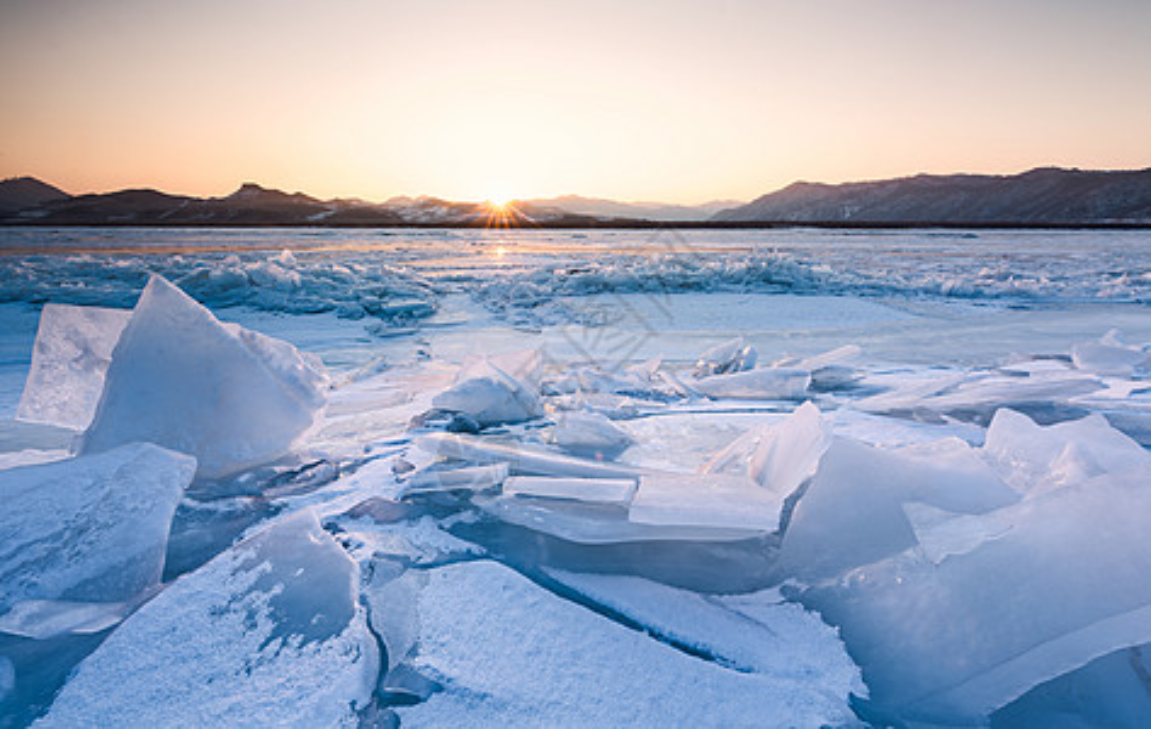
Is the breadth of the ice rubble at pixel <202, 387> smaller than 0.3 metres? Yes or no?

no

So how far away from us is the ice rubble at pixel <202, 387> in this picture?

184.5 centimetres or so.

